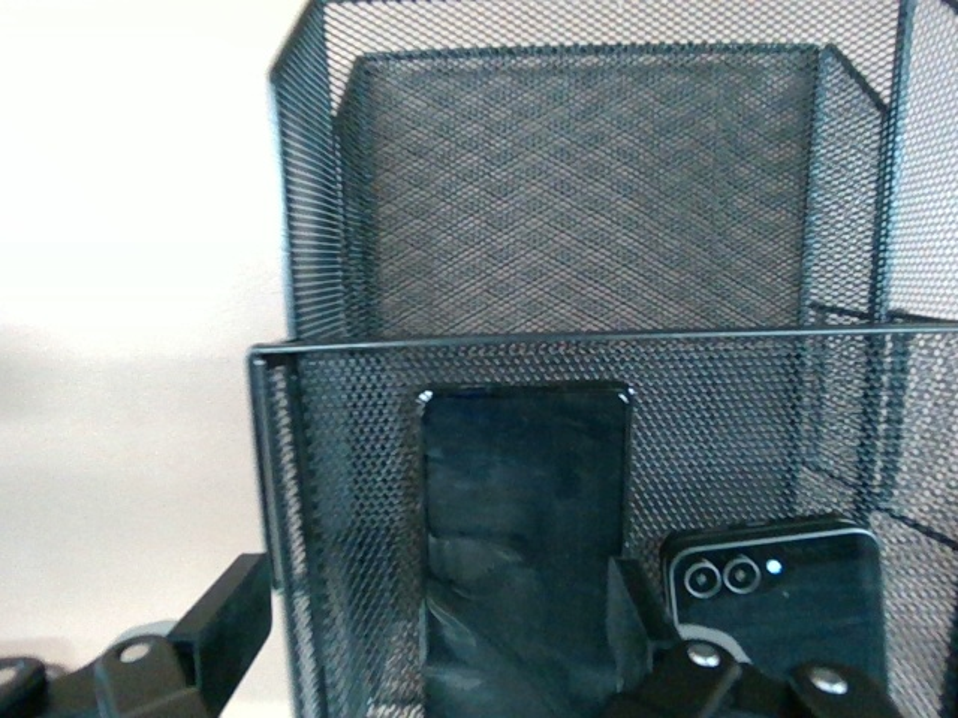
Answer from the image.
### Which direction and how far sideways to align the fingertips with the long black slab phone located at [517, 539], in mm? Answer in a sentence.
For the fingers to line up with the long black slab phone located at [517, 539], the hand should shift 23 millimetres right.

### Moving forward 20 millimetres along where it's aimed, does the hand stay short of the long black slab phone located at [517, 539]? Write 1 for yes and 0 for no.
1

